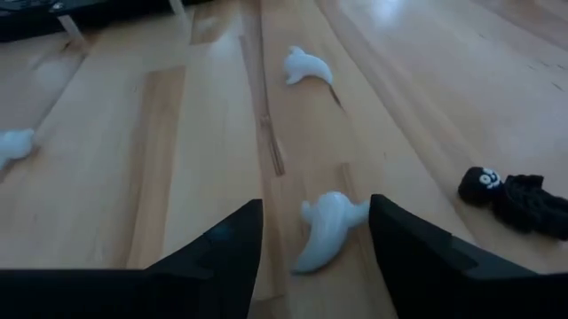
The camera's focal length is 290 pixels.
How far should the hand move laterally to line up with the white ghost trinket at pixel (327, 229)? Right: 4 mm.
